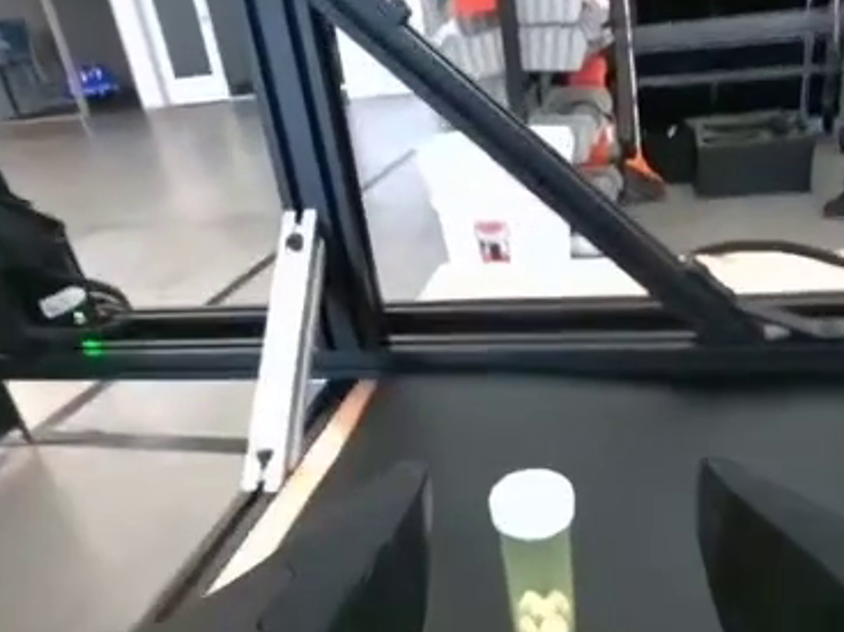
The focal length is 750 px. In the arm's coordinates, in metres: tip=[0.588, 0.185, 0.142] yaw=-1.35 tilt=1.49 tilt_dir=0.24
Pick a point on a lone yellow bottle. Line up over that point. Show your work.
Lone yellow bottle: at (532, 564)
Where the gripper would land: below the image
Error right in the image ≈ -0.012 m
Error up in the image ≈ 0.097 m
Image right, in the arm's axes = (cos(yaw), sin(yaw)) = (cos(-1.35), sin(-1.35)) = (0.219, -0.976)
Image up, in the arm's axes = (-sin(yaw), cos(yaw)) = (0.976, 0.219)
Move = error right × image right + error up × image up = -0.012 × (0.219, -0.976) + 0.097 × (0.976, 0.219) = (0.092, 0.033) m
Target = tip + move = (0.588, 0.185) + (0.092, 0.033) = (0.680, 0.218) m
Distance to move = √(0.092² + 0.033²) = 0.098 m
Already lined up (within 0.02 m)? 0.098 ≥ 0.02, so no
